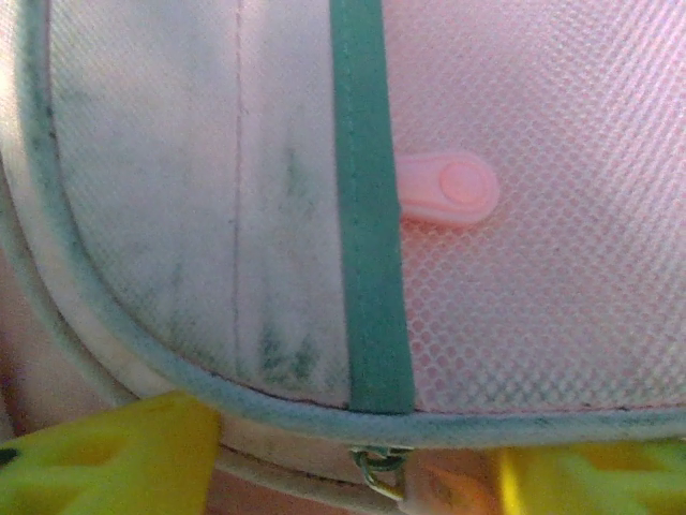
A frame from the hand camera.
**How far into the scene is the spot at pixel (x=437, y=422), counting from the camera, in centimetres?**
6.7 centimetres

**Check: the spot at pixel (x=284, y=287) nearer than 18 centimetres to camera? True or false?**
true

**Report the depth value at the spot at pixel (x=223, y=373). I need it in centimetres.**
7.2 centimetres

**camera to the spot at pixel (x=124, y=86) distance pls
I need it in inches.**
3.4 inches

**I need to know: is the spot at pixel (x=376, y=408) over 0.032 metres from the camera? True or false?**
true

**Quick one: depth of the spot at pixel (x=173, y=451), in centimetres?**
6.8 centimetres

